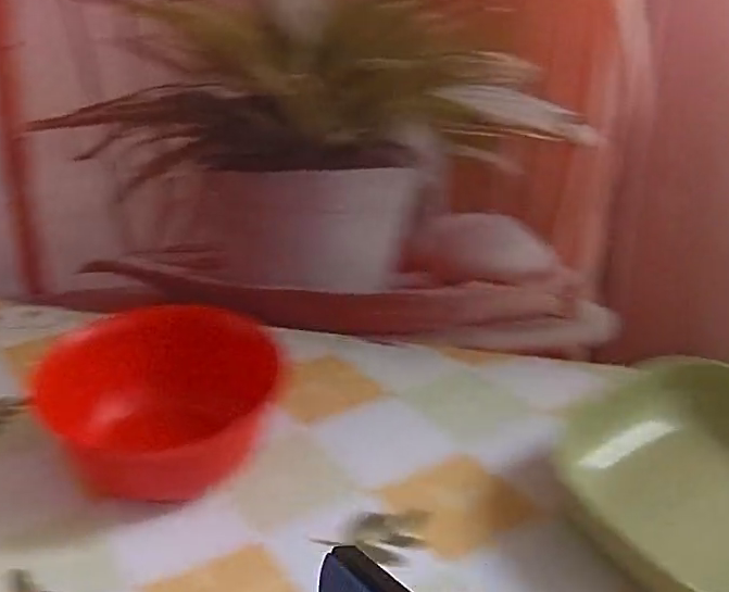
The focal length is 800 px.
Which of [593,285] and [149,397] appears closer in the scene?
[149,397]

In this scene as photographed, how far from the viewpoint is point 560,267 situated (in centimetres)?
55.8

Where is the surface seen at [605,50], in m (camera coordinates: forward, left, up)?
(0.476, -0.156, 0.150)

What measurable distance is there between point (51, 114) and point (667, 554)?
0.430 m

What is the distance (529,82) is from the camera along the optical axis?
0.490 meters

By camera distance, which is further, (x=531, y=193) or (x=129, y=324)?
(x=531, y=193)

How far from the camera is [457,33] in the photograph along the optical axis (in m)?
0.472

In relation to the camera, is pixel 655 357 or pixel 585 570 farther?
pixel 655 357

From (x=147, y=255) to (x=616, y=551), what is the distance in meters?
0.382

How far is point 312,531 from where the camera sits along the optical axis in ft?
1.103

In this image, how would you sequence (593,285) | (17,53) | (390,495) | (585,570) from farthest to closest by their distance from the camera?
(593,285)
(17,53)
(390,495)
(585,570)

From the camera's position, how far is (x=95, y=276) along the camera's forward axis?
56.3 cm

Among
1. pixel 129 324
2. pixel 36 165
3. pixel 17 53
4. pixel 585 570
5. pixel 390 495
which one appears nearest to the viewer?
pixel 585 570

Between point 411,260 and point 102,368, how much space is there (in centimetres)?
24.0

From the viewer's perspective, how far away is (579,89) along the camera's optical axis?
49.1cm

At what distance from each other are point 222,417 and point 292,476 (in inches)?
1.95

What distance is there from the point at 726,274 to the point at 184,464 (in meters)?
0.422

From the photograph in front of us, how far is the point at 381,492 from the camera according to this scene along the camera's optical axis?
0.359 m

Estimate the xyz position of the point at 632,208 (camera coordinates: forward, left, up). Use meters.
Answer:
(0.535, -0.187, 0.061)

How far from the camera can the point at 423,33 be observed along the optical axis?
47.2cm

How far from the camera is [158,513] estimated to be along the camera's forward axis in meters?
0.341

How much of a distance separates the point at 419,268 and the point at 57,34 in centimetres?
27.9

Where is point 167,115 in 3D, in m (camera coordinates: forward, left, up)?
(0.494, 0.120, 0.115)
